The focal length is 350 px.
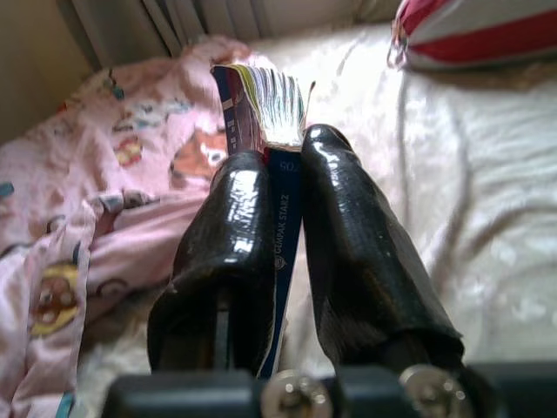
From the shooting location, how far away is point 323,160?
7.4 centimetres

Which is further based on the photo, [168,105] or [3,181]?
[168,105]

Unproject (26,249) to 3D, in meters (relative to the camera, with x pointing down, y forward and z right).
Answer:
(0.062, 0.502, -0.361)

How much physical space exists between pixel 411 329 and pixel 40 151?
0.89 meters

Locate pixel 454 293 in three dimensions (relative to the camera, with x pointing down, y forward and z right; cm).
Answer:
(8.3, 32.8, 17.1)

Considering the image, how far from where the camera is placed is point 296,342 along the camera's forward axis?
31.8 centimetres

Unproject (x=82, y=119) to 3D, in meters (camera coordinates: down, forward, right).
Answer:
(-0.217, 0.862, -0.481)

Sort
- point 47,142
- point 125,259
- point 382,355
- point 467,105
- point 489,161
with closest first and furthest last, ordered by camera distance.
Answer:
point 382,355, point 125,259, point 489,161, point 467,105, point 47,142

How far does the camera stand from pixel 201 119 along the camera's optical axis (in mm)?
756

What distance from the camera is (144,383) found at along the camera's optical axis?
5.2 centimetres

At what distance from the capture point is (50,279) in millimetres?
344

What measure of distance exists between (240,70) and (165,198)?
355mm

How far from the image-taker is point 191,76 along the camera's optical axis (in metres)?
0.94

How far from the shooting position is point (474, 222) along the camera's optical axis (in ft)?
1.28

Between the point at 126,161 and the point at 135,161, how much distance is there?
0.02m

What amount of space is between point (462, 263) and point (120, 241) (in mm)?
366

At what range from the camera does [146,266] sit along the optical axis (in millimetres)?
377

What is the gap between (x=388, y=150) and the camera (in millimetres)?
546

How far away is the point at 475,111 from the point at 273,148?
0.64 m

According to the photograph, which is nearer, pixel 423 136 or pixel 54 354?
pixel 54 354

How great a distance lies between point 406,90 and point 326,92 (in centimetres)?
17.1

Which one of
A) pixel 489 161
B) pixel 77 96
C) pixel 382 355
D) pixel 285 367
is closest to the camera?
pixel 382 355

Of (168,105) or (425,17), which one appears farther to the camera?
(168,105)
